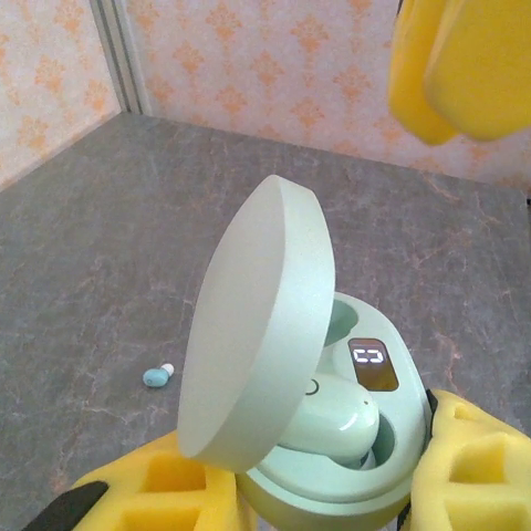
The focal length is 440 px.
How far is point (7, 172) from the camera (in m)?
0.614
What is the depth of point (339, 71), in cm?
66.6
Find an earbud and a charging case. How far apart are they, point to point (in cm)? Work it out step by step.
Earbud: pixel (335, 420), depth ≈ 7.0 cm
Charging case: pixel (271, 325), depth ≈ 5.3 cm
Offset across the image ≈ 2.0 cm
Depth offset = 7.0 − 5.3 = 1.7 cm
Straight-line distance = √(offset across the image² + depth offset²) = √(2.0² + 1.7²) = 2.6 cm
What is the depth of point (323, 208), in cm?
59.6
